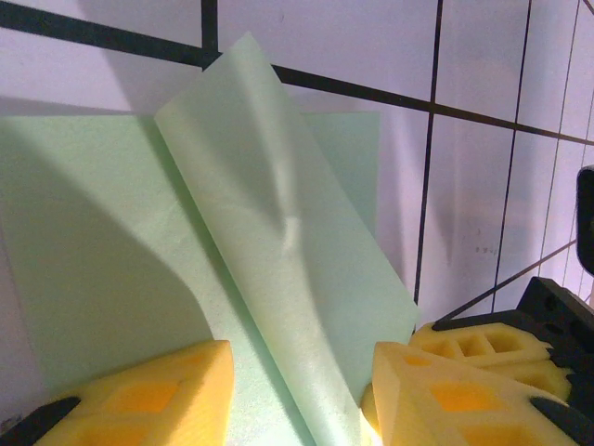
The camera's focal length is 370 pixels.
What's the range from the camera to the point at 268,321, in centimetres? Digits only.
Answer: 9.8
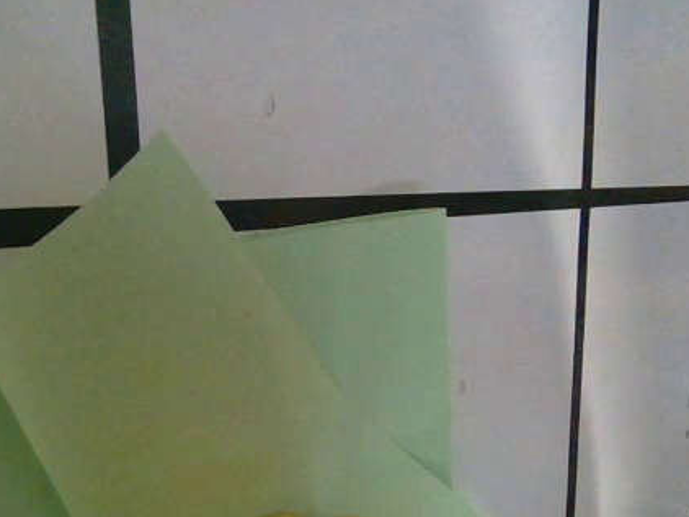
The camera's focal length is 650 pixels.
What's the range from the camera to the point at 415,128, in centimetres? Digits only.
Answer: 10.3
